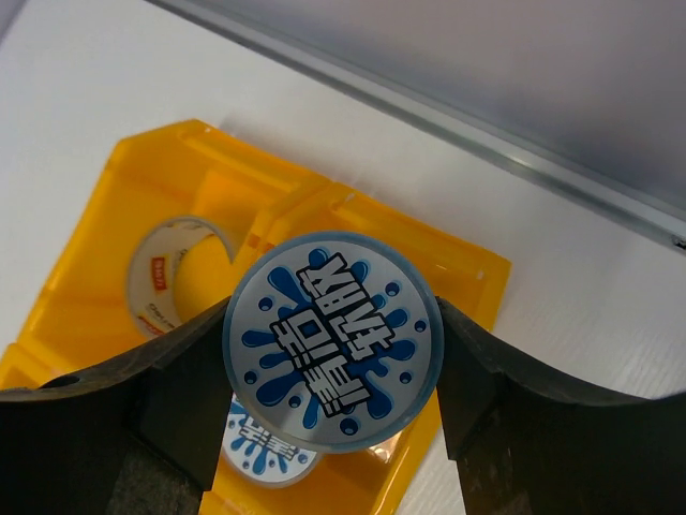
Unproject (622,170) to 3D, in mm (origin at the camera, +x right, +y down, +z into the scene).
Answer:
(176, -55, 272)

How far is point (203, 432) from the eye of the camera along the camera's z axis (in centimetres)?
10.6

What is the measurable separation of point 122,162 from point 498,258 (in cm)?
24.0

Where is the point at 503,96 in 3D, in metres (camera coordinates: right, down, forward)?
(0.100, -0.105, 0.278)

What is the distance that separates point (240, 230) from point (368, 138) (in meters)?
0.113

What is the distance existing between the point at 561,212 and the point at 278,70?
0.758ft

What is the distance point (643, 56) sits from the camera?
19.4 centimetres

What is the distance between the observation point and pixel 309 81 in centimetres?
31.8

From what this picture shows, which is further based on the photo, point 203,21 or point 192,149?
point 203,21

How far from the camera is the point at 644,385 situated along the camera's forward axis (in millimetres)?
238

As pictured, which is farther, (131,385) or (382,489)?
(382,489)

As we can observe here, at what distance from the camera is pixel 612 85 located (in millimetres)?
221

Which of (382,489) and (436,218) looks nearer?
(382,489)

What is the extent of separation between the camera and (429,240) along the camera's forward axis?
10.34 inches

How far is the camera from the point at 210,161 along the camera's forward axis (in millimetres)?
295

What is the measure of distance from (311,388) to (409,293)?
0.122 ft

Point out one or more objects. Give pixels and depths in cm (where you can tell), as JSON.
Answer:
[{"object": "grey tape ring", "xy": [173, 266]}, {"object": "round blue-white tub", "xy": [333, 341], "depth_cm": 11.5}]

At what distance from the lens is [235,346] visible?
116 millimetres
